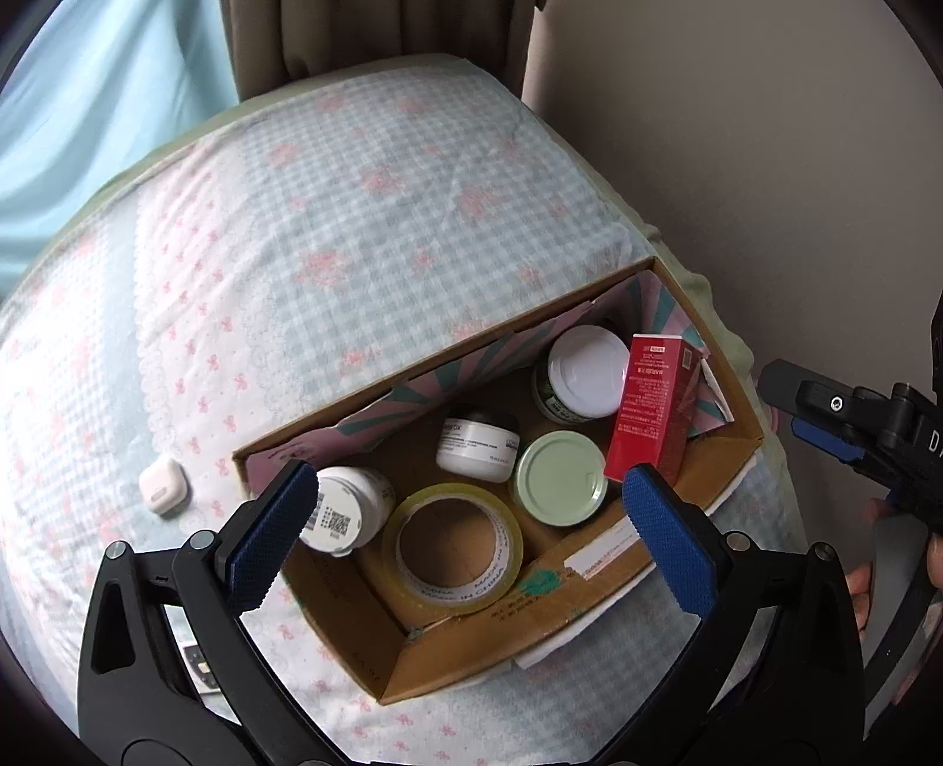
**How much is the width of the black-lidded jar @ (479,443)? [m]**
around 0.054 meters

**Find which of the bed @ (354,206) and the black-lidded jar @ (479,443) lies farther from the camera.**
the bed

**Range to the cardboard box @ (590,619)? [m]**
around 0.164 meters

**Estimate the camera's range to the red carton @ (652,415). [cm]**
around 21.8 centimeters

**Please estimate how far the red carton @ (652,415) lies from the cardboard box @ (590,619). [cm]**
around 13.6 centimeters

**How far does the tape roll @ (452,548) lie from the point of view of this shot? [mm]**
around 253 millimeters

